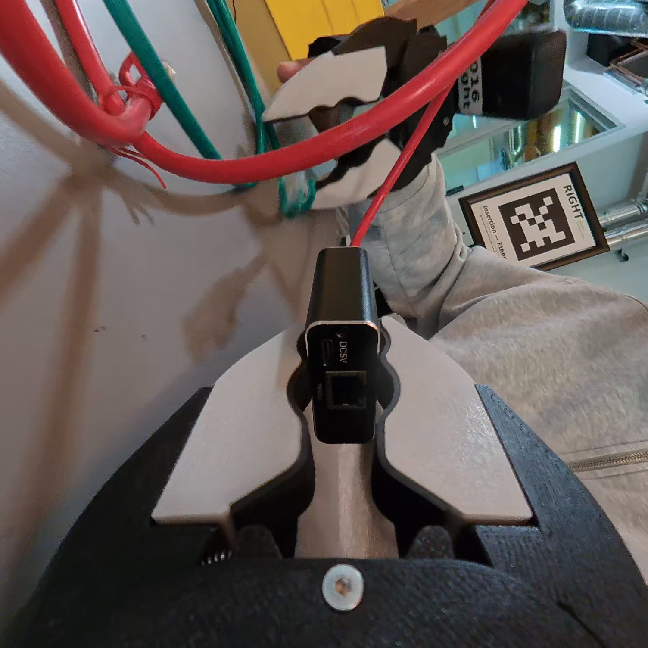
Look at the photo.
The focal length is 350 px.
Depth-wise, the point at [1, 596] or the switch near [341, 342]: which comes first?
(A) the point at [1, 596] (B) the switch near [341, 342]
(A) the point at [1, 596]
distance from camera to the point at [85, 171]?
(A) 4.4 inches (B) 6.4 inches
(A) 4.4 inches
Find the depth of the point at [42, 223].
(A) 7.1 inches (B) 3.7 inches
(B) 3.7 inches
Which one's nearer, the point at [257, 237] or the pale table near [47, 340]?
(A) the point at [257, 237] (B) the pale table near [47, 340]
(B) the pale table near [47, 340]
What's the range from the camera to the point at [232, 569]?
(A) 2.0 inches (B) 3.3 inches
(A) 2.0 inches
From the viewpoint of this shot, is the point at [306, 552] under 3 inches away?
(A) No (B) Yes
(A) No
Determine the distance from the point at [232, 569] to the switch near [341, 342].
(A) 2.5 inches (B) 1.2 inches
(A) 2.5 inches
What distance is the point at [52, 487] from the camera at?
(A) 5.1 inches (B) 3.0 inches
(B) 3.0 inches
